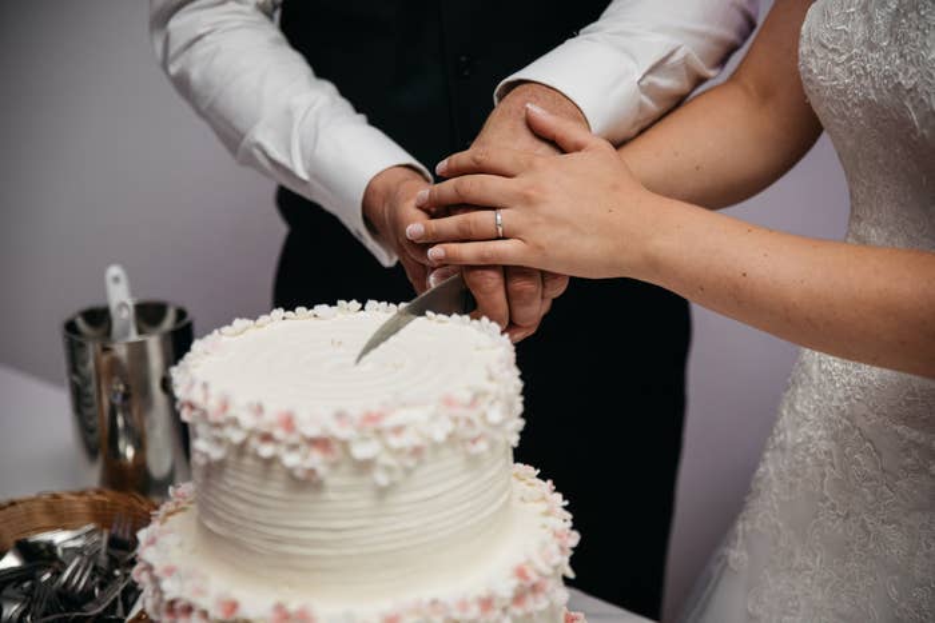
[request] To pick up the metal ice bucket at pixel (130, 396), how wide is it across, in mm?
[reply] ~96 mm
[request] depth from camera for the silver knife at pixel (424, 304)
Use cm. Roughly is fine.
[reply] ~106 cm
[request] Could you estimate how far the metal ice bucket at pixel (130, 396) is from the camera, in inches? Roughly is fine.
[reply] ~53 in
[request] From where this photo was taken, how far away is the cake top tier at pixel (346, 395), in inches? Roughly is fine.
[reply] ~35 in
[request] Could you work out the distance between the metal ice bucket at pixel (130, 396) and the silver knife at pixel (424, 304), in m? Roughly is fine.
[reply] ~0.41 m
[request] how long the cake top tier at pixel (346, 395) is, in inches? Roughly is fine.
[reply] ~9 in
